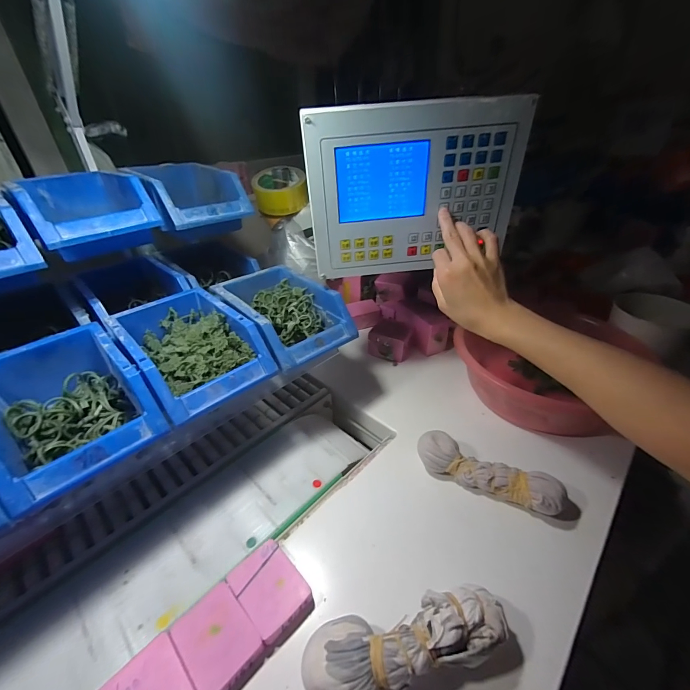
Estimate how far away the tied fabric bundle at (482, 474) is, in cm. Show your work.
Edge pixels: (416, 445), (566, 505)
Physical size ≈ 19.4 cm
Apparent size = √((566 - 416)² + (505 - 445)²) = 162 px
Focal length ≈ 340 px
Distance from the camera = focal length · physical size / apparent size = 340 · 19.4 / 162 = 40.7 cm
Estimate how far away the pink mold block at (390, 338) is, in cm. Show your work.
Edge pixels: (394, 320), (394, 363)
Physical size ≈ 8.1 cm
Apparent size = 363 - 320 = 43 px
Distance from the camera = focal length · physical size / apparent size = 340 · 8.1 / 43 = 64.0 cm
